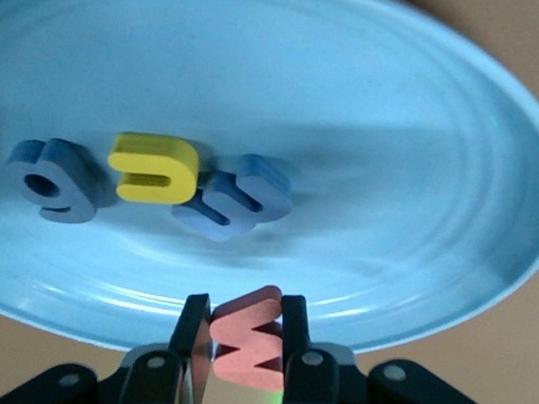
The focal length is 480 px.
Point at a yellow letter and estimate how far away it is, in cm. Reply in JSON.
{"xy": [157, 165], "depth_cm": 13.4}
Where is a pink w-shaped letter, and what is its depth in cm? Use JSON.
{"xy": [245, 330], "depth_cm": 15.0}
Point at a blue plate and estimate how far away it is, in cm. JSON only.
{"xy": [425, 165], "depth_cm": 14.2}
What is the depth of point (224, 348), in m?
0.155
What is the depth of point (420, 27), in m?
0.079
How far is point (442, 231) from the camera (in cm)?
16.4
